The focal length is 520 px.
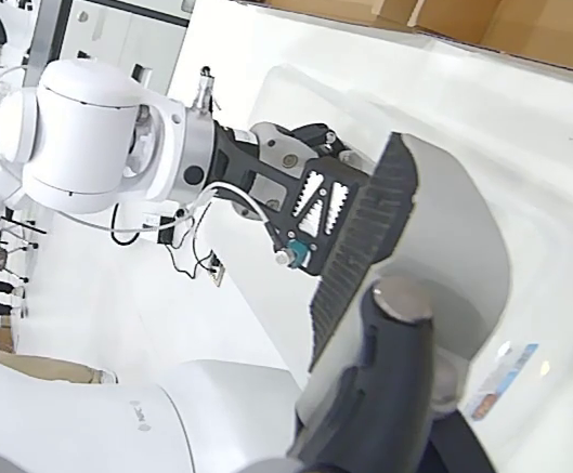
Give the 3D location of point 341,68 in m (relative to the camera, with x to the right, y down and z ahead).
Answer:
(0.054, -0.172, 0.554)

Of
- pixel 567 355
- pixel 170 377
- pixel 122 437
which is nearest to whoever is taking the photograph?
pixel 567 355

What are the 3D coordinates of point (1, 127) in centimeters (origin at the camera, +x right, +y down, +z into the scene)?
(-20.0, -7.4, 32.5)

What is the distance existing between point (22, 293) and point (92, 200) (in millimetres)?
5244

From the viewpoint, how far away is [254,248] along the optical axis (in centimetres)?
64.5

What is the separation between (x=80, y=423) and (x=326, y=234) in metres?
0.30

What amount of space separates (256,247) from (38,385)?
0.944 ft

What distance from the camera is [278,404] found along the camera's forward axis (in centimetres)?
56.1

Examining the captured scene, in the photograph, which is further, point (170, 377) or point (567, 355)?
point (170, 377)

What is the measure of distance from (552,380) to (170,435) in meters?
0.31

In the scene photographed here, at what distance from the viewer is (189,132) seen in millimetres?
354

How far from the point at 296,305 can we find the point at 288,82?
0.26 meters

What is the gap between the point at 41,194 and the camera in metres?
0.34

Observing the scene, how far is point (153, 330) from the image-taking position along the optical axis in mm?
2634

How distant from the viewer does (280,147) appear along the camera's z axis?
1.284 ft

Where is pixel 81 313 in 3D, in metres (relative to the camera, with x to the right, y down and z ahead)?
(-1.458, 0.576, 3.557)

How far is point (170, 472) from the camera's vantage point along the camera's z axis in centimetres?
46.9

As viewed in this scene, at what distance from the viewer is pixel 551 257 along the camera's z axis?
1.271ft

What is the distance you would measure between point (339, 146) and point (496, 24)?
0.15 m

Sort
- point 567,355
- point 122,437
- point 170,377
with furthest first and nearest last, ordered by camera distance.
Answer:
point 170,377 > point 122,437 > point 567,355

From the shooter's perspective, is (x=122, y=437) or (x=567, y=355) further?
(x=122, y=437)

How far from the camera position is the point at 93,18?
37.67 inches
